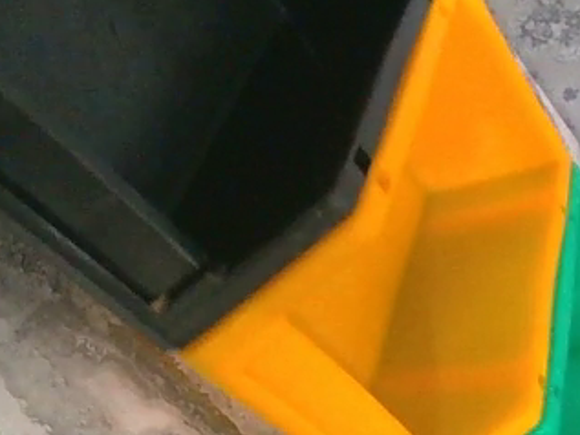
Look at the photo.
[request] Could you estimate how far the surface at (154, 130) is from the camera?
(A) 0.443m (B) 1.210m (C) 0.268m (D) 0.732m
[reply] (C)
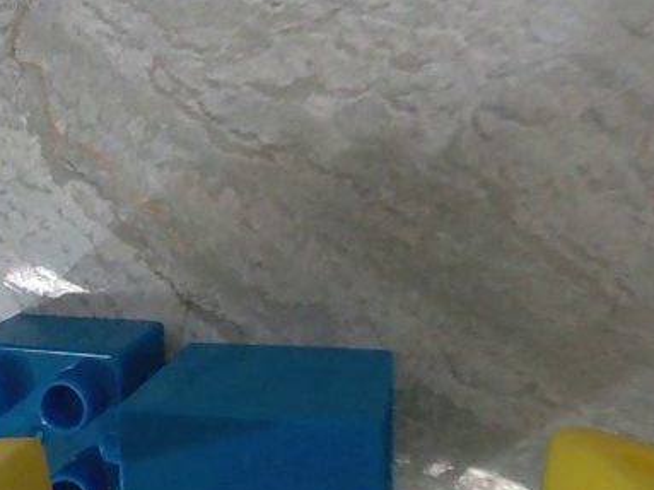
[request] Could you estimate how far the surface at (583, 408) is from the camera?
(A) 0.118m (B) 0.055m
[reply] (A)
